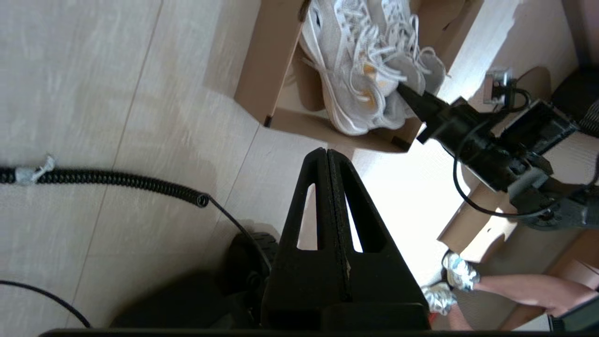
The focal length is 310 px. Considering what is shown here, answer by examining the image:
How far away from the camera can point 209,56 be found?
433 mm

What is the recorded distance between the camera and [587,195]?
0.386 m

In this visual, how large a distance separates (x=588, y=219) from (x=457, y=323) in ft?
3.305

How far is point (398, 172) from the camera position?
2.641ft

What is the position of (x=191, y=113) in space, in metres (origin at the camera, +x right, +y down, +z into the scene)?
(-0.163, -0.091, 0.459)

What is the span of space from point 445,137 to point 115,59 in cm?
46.4

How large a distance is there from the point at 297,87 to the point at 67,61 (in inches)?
12.65

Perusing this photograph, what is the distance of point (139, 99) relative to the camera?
1.352 ft

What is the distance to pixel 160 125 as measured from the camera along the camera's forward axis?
0.444m

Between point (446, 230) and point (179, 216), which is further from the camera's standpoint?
point (446, 230)

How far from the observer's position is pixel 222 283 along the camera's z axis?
64.6 cm

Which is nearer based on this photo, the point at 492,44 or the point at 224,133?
the point at 224,133

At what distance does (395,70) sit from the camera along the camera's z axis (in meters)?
0.468

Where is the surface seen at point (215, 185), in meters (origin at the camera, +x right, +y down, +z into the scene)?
(-0.148, 0.021, 0.543)

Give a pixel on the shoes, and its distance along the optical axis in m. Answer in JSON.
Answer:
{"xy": [355, 79], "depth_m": 0.455}

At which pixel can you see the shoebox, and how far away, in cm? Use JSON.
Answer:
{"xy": [262, 70], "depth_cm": 42.0}

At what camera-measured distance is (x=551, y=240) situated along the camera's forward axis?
1.069m

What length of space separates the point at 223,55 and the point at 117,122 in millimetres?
174

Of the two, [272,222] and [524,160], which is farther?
[272,222]
